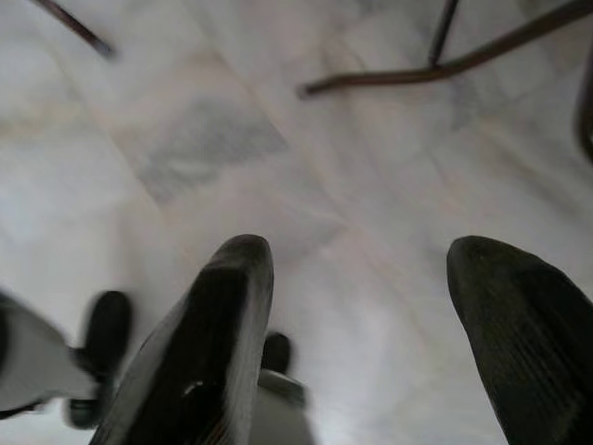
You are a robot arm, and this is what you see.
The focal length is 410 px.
Guess how far the spot at 116,195 is from the lens. Report lengths in cm. -> 69.2 cm
The spot at 392,329 is how far from the camera (cm)? -> 63.3 cm
i need the depth for the spot at 375,267
Report lengths in cm. -> 65.7 cm
Tell me the distance between the spot at 392,329 and the spot at 398,441. Report lengths in cm. -> 16.1 cm
Could you estimate how far the spot at 358,33 is from the camera (cm)? -> 81.5 cm
Can you see whether the spot at 202,120 or the spot at 414,407 is farther from the camera? -> the spot at 202,120
Need depth of the spot at 398,441 from the camera. Report lengths in cm. -> 59.5 cm
